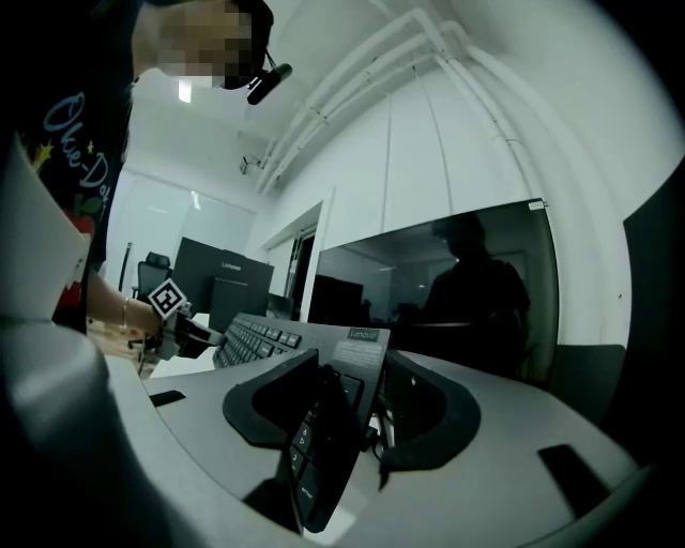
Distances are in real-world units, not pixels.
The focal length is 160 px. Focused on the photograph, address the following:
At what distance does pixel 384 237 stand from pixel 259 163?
3409 millimetres

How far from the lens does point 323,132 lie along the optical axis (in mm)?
1674

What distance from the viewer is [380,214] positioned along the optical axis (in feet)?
2.406

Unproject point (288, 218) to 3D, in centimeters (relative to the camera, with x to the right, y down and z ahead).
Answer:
(-74.2, -66.5, 185.0)

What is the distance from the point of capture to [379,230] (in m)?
0.716

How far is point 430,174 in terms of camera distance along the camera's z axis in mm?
566

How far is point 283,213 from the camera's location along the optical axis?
2179 millimetres

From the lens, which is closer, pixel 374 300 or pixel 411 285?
pixel 411 285

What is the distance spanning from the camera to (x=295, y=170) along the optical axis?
7.942ft

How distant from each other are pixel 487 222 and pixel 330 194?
111.6 cm

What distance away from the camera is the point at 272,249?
2.654m

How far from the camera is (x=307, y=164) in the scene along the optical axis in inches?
78.54

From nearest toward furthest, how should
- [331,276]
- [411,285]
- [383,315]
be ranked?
[411,285] → [383,315] → [331,276]

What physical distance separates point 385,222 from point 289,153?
202.8 cm

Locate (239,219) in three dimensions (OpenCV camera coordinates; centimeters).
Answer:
(-205.0, -99.5, 259.5)

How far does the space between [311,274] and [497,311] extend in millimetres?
968

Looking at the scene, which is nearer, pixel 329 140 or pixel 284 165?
pixel 329 140

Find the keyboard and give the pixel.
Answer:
(258,337)
